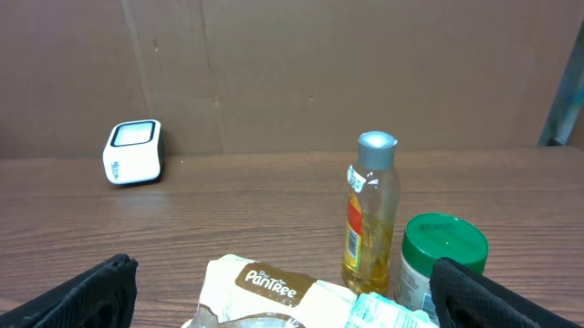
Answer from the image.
**Question:** Check which of the spot at pixel [374, 209] and the spot at pixel [482, 162] is farther from the camera.
**Answer:** spot at pixel [482, 162]

**Question:** What's the range from the camera to the spot at pixel [307, 76] (centimeters)? Just the number.
**Answer:** 56.9

**Question:** Report the depth value at the spot at pixel [74, 197]. I need it in centimeters. Just the number.
**Answer:** 50.5

**Question:** From where this photo was taken, how far away is the spot at pixel [256, 289] (centimeters)? Just the number.
**Answer:** 28.4

**Question:** How far is the spot at pixel [34, 164] away from the spot at pixel [74, 197] (centimeters)? Just the number.
**Answer:** 24.0

**Question:** Tell me how far into the scene the spot at pixel [34, 164] sits, measured from the camera. I need it in centimeters. Just the number.
**Answer:** 64.3

**Question:** Estimate how far from the lens the spot at pixel [368, 47] is. I need it in centimeters. Just the number.
**Answer:** 54.0

**Question:** what is distance between the spot at pixel [374, 209] and the spot at pixel [256, 289]
I need it in centimeters. Just the number.
**Answer:** 13.5

